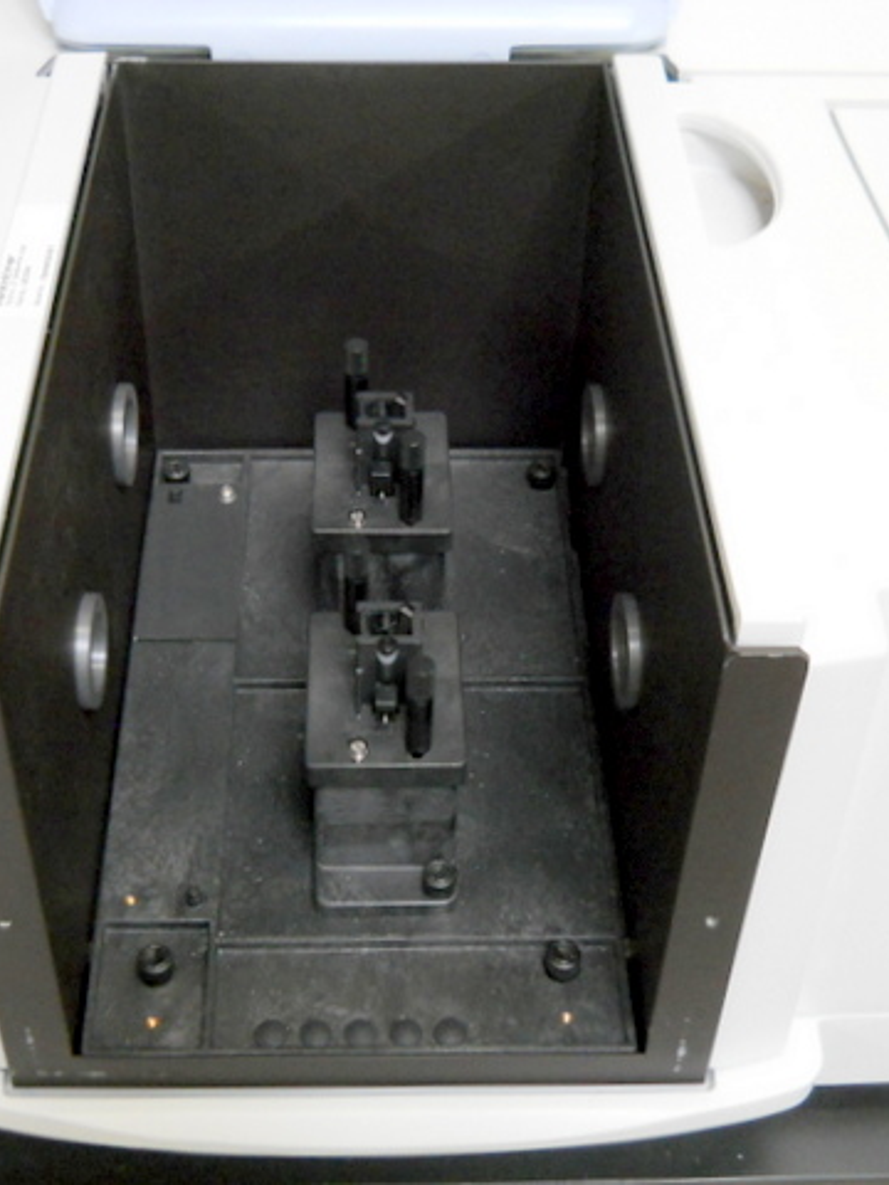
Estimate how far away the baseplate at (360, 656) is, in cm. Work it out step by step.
Edges: (356, 338), (356, 1056)
Real span ≈ 27.7 cm
Span in the image = 1056 − 338 = 718 px
Focal length ≈ 1690 px
Depth = focal length × real span / span in the image = 1690 × 27.7 / 718 = 65.2 cm
